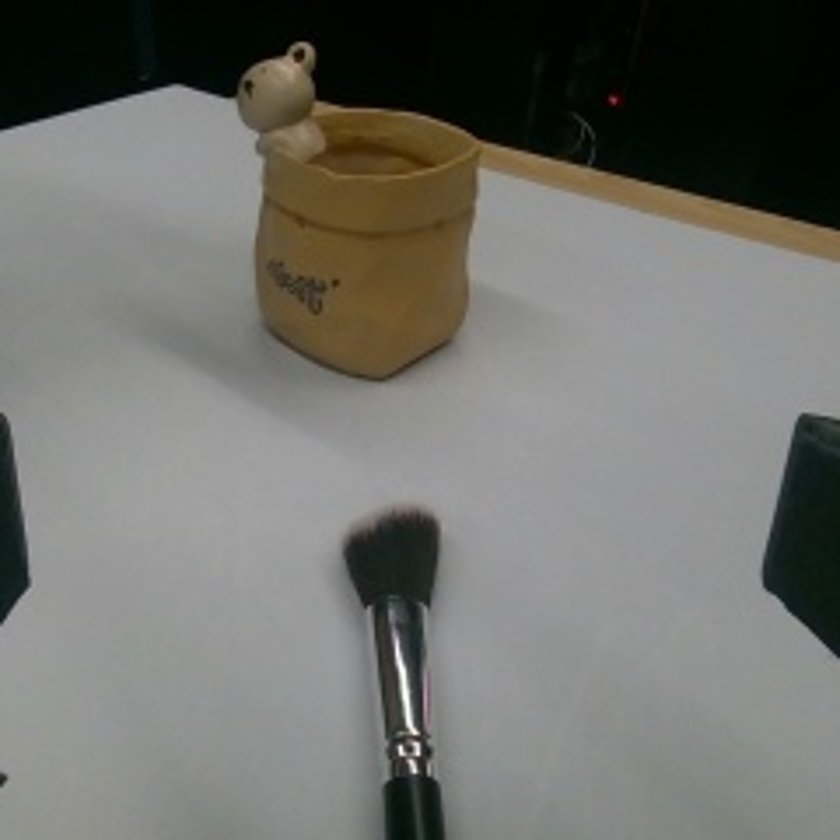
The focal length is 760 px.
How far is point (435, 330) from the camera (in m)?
0.281
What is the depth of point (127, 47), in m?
1.242
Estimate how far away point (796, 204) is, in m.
1.475
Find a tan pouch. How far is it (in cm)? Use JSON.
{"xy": [365, 208], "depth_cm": 24.2}
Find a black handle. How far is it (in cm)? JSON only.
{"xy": [411, 792], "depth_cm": 15.0}
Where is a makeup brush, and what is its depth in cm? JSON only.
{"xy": [390, 551], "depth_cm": 19.7}
